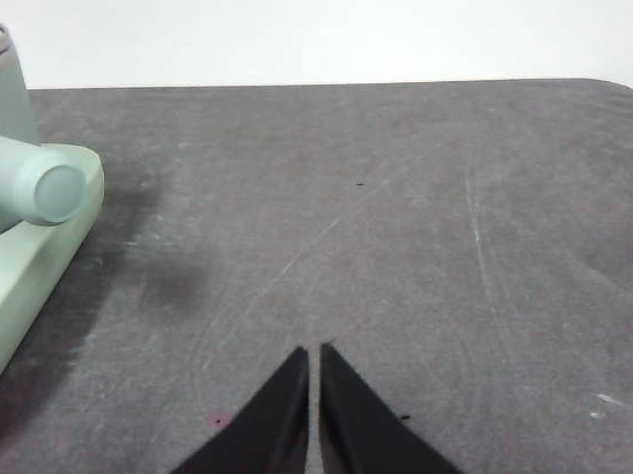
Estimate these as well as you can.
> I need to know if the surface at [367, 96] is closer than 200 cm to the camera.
yes
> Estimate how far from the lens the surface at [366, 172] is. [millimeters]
476
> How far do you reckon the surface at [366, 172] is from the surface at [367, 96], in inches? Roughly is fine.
9
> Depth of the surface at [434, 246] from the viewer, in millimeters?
375
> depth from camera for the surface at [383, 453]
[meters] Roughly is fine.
0.08
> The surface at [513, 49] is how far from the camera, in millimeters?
672
